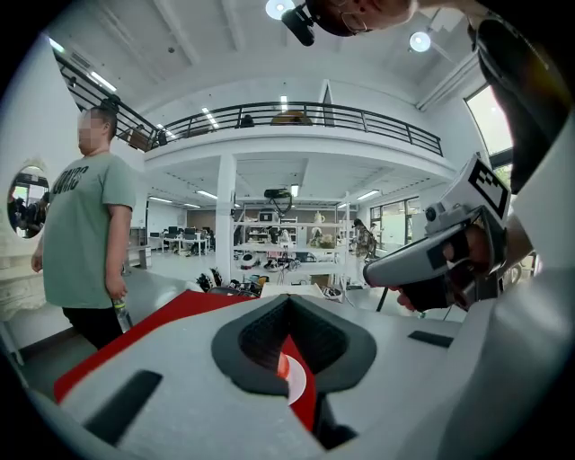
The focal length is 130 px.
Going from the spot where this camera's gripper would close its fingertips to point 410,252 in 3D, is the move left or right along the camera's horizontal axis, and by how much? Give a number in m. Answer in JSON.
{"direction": "right", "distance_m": 0.107}

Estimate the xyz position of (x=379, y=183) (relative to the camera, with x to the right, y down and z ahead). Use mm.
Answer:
(3102, -1518, 3956)

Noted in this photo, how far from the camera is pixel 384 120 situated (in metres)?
2.303

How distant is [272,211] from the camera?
93.96 inches

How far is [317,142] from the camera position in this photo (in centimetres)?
209.1

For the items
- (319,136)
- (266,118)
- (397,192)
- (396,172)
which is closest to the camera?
(319,136)

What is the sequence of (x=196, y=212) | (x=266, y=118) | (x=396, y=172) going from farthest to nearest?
(x=196, y=212)
(x=396, y=172)
(x=266, y=118)

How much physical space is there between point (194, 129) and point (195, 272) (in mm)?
3766

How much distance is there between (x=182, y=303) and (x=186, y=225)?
7783 mm

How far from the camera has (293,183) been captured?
14.704 feet

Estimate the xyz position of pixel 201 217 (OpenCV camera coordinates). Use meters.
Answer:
(-4.462, -0.554, 6.342)

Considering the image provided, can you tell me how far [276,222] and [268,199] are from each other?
0.422m

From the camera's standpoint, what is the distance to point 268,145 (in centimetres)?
211.4

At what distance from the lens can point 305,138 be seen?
6.870ft

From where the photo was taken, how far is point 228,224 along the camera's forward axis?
2.164m

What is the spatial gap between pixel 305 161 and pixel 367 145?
142.1cm

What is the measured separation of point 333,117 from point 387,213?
15.609 feet

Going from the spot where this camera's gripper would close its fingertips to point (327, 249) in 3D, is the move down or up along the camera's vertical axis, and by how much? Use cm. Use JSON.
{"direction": "down", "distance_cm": 29.3}

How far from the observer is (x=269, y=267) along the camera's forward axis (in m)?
2.188

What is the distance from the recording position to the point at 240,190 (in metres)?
4.988

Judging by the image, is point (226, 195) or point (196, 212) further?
point (196, 212)

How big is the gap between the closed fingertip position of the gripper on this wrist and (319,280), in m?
2.687

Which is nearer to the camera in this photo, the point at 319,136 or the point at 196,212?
the point at 319,136

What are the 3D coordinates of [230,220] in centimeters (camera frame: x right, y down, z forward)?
(-98.1, -13.7, 221.6)

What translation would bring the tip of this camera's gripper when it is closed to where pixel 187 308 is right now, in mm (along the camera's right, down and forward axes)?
(-427, 282, 331)

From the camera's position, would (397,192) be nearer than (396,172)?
No

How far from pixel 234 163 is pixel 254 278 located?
2419 millimetres
